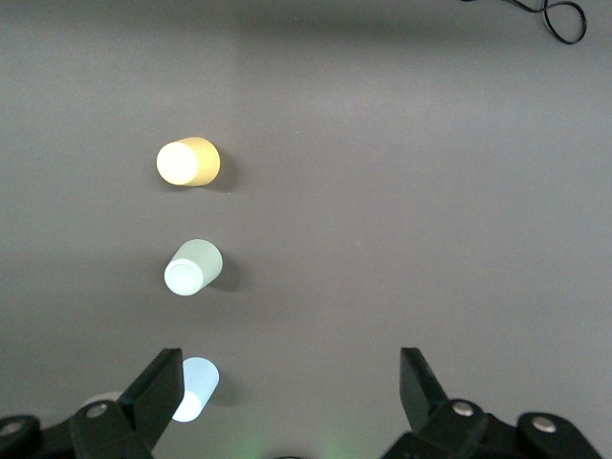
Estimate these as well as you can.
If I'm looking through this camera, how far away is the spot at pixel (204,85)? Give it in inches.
21.8 inches.

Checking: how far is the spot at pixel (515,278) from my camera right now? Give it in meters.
0.634 meters.

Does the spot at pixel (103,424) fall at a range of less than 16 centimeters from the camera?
Yes.

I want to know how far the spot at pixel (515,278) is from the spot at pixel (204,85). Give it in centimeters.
60.2 centimeters.

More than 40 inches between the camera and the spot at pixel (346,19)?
No.

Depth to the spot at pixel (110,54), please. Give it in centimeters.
54.2 centimeters.

